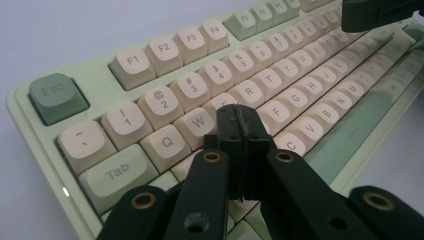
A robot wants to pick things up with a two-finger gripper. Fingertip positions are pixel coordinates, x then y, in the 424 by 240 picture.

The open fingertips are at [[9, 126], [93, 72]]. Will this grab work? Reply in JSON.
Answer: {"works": true}

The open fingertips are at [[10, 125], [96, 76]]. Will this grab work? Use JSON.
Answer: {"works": true}

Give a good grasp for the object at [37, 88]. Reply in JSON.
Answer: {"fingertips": [[7, 120], [99, 78]]}

